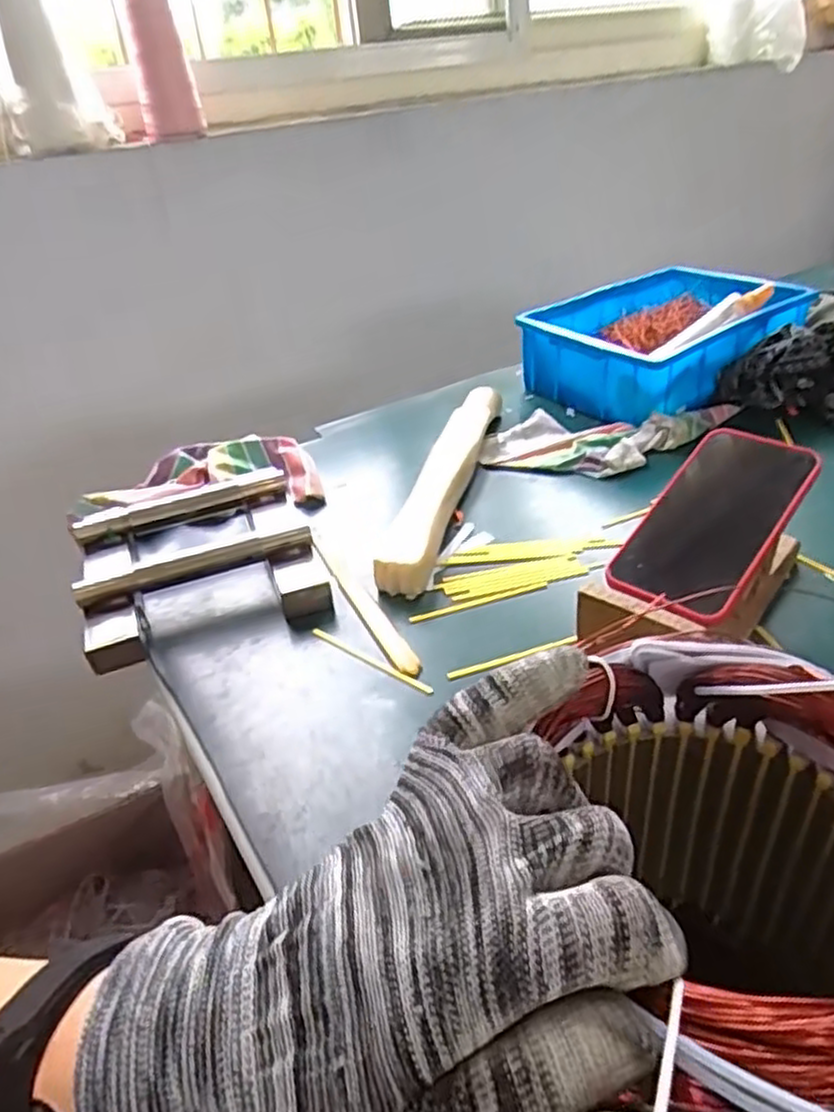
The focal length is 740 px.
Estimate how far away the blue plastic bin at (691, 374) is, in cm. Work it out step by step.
Edge pixels: (522, 378), (819, 292)
Actual size ≈ 35.3 cm
Apparent size = √((819 - 522)² + (378 - 292)²) = 309 px
Depth = focal length · actual size / apparent size = 740 · 35.3 / 309 = 84.5 cm
